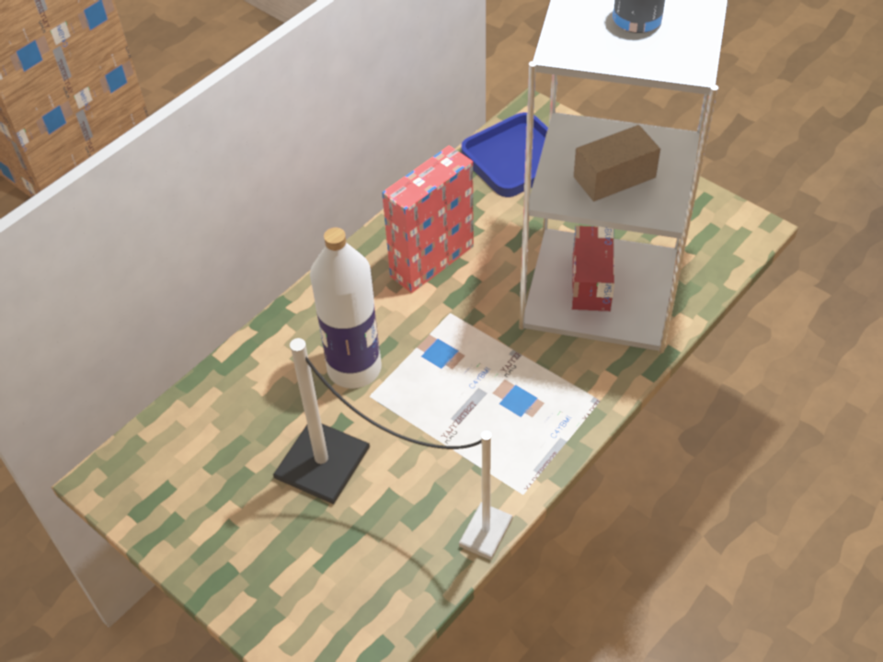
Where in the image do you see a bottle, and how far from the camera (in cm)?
(346, 313), 169.3 cm

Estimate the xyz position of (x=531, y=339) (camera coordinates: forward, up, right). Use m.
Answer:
(1.893, -0.014, 0.147)

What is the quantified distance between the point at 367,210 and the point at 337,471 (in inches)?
27.69

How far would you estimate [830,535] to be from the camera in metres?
2.40

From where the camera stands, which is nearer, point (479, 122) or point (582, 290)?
point (582, 290)

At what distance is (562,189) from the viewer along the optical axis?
171.1 centimetres

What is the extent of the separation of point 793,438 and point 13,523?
1.70m

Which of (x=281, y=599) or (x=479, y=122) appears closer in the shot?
(x=281, y=599)

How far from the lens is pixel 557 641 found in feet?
7.47

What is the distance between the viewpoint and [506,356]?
1873mm

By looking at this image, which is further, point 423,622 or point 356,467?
point 356,467

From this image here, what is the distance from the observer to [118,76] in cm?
298.5

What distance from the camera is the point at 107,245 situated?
1749 mm

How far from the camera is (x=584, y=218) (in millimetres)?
1674

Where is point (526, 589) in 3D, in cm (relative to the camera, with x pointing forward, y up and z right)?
(234.6, -52.5, 17.3)

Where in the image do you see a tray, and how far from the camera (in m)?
(505, 154), 2.159 m

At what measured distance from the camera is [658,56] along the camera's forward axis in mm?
1480

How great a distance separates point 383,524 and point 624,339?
0.50 m

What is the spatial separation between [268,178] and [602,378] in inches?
25.94
